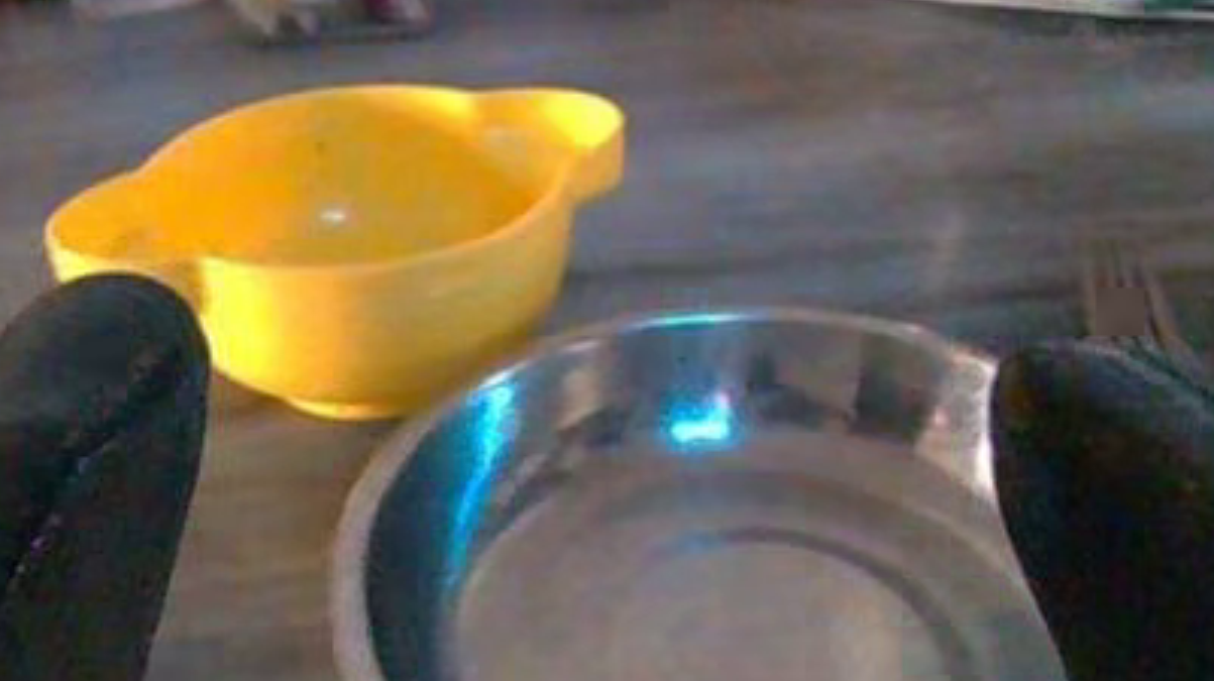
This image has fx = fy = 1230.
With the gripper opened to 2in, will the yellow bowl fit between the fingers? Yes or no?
no

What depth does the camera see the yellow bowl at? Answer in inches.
about 9.9in

